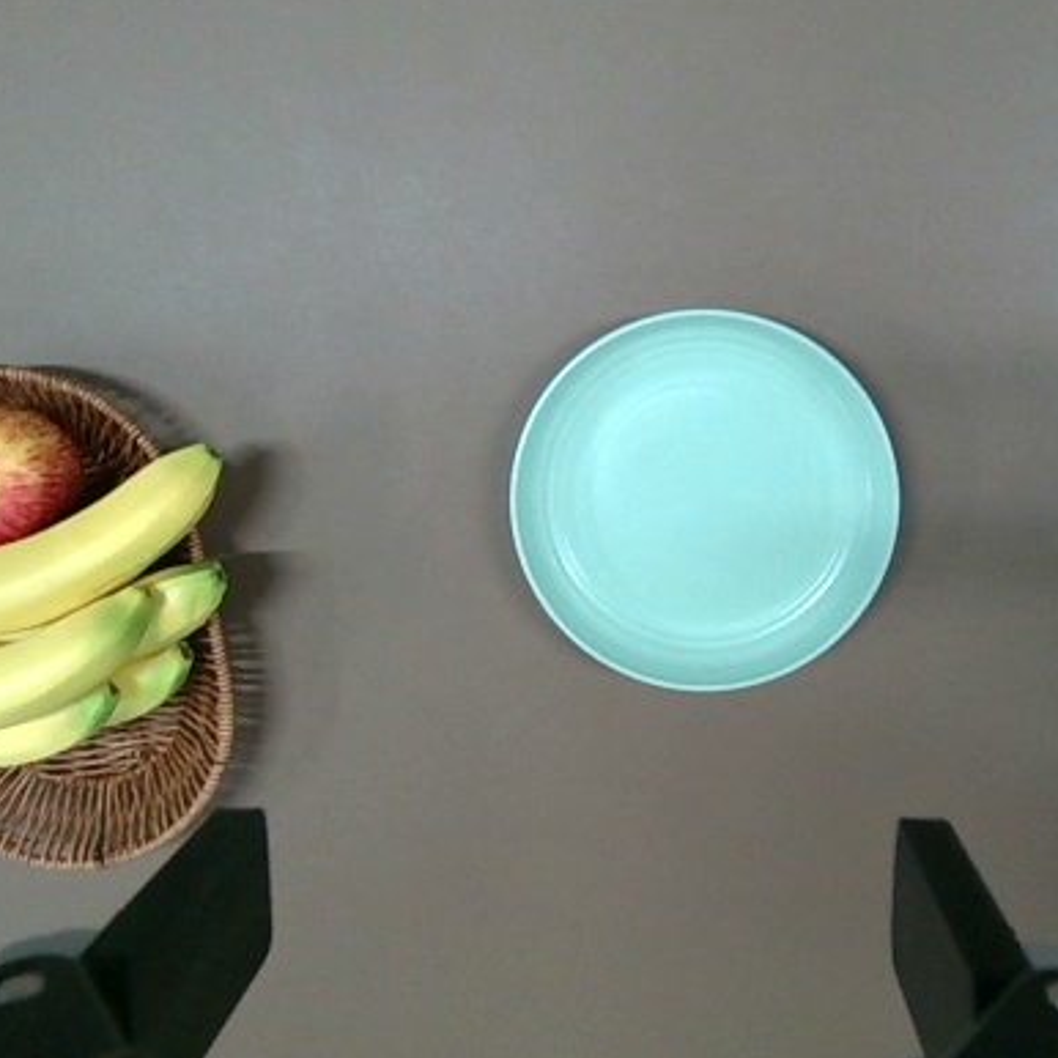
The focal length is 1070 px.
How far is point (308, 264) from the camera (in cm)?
55.5
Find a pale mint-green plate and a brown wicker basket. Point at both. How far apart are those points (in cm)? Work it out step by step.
Pale mint-green plate: pixel (703, 497), depth ≈ 56.3 cm
Brown wicker basket: pixel (69, 798), depth ≈ 59.9 cm
Difference in the image plane ≈ 39.7 cm
Depth difference = 59.9 − 56.3 = 3.6 cm
Straight-line distance = √(difference in the image plane² + depth difference²) = √(39.7² + 3.6²) = 39.9 cm
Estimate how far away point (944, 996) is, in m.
0.124
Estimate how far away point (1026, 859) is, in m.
0.596
